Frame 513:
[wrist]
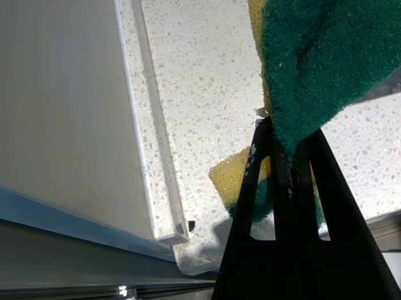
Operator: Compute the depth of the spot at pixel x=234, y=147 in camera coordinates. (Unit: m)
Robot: approx. 0.311 meters
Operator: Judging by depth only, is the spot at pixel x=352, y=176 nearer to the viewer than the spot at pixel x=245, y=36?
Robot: yes
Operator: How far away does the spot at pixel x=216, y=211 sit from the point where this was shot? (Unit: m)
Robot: approx. 0.297 meters
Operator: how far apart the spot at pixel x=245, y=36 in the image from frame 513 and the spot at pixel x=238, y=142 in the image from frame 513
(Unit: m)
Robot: approx. 0.113 meters
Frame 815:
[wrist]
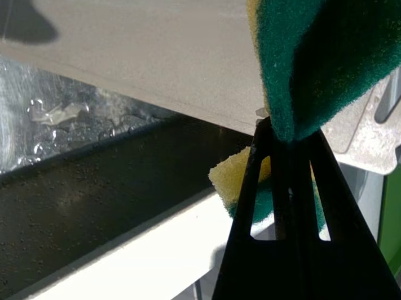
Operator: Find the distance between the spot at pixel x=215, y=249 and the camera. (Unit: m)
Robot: approx. 0.439 meters
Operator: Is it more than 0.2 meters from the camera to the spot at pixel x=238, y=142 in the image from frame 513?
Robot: yes
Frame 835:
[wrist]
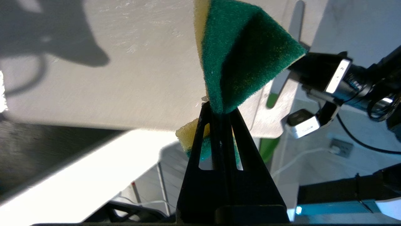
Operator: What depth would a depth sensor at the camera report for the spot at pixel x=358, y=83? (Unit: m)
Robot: approx. 0.285 meters
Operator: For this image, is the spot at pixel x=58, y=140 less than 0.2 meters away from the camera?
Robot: no
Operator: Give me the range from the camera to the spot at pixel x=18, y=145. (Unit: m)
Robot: approx. 0.307 meters
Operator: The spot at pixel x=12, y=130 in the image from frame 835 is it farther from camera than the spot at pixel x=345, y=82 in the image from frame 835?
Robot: yes
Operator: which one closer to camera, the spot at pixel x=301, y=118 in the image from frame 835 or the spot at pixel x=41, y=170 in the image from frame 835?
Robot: the spot at pixel x=41, y=170 in the image from frame 835
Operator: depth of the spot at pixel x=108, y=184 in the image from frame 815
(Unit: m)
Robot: approx. 0.461 meters
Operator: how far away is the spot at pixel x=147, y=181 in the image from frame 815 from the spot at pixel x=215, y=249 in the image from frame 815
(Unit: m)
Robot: approx. 0.116 meters
